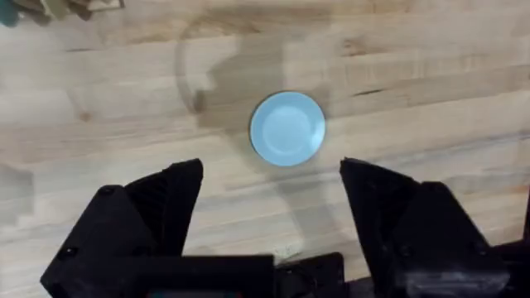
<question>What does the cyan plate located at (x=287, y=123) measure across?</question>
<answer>About 11.4 cm.</answer>
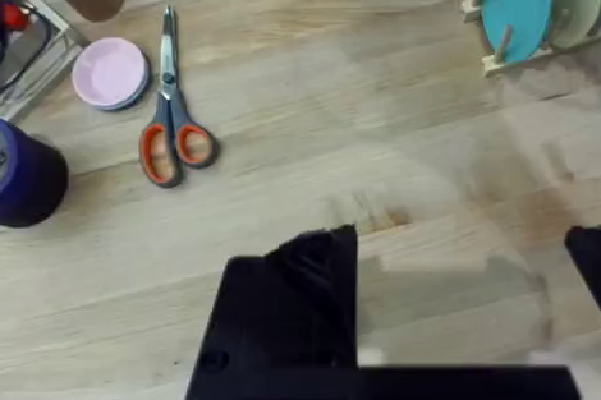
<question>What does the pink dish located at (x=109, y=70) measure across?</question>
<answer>About 8.0 cm.</answer>
